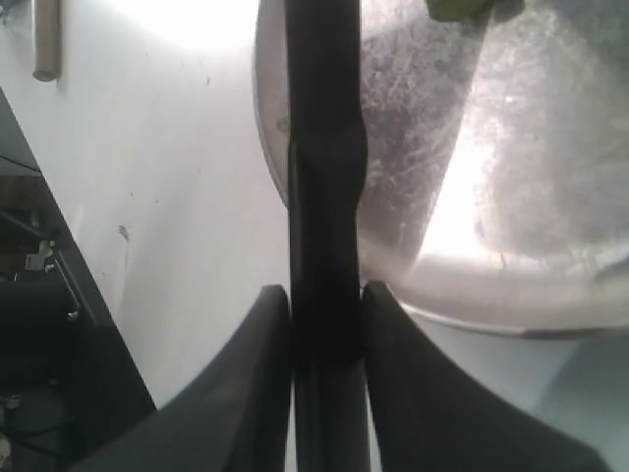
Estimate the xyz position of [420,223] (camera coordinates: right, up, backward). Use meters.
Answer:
(0.045, -0.005, -0.203)

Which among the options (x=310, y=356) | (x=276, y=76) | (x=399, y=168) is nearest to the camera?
(x=310, y=356)

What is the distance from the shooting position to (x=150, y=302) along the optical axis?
357 millimetres

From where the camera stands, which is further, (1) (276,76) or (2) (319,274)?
(1) (276,76)

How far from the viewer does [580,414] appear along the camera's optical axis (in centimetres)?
15.6

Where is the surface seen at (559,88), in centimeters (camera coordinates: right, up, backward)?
(8.7, 4.4, -17.3)

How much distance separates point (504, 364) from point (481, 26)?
0.132 meters

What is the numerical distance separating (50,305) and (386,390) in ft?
1.410

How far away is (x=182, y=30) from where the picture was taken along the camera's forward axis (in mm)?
382

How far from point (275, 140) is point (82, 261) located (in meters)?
0.297

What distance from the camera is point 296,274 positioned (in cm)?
11.0

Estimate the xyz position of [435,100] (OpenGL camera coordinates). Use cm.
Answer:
(5.2, 4.8, -20.8)

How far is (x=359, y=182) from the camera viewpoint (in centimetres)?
11.0

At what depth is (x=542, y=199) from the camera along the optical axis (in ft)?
0.562

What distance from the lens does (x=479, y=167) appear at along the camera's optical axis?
0.622 feet

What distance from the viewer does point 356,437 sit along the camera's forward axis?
0.094 metres

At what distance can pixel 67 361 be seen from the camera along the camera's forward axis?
1.471ft

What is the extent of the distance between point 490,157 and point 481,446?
0.143 m

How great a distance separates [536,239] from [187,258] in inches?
9.05

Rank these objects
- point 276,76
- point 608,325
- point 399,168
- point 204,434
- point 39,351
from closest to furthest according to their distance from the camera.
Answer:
1. point 204,434
2. point 608,325
3. point 399,168
4. point 276,76
5. point 39,351

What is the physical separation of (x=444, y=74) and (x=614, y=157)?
76mm

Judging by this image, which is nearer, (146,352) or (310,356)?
(310,356)

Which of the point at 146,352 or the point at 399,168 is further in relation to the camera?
the point at 146,352
